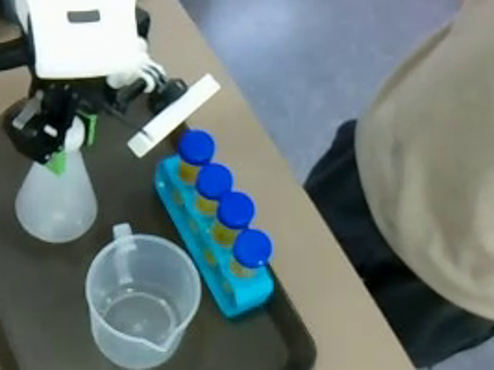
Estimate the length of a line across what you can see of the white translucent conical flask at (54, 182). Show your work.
Real size ≈ 7.0 cm
Endpoints: (19, 189), (88, 177)
Size in the image = √((88 - 19)² + (189 - 177)²) = 70 px
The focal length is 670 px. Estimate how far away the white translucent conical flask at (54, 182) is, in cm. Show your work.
Depth = focal length × real size / size in the image = 670 × 7.0 / 70 = 67.0 cm
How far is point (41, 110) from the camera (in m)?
0.496
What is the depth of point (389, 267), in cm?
81.8
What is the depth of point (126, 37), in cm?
42.4
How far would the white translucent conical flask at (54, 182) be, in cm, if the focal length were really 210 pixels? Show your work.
Depth = focal length × real size / size in the image = 210 × 7.0 / 70 = 21.0 cm
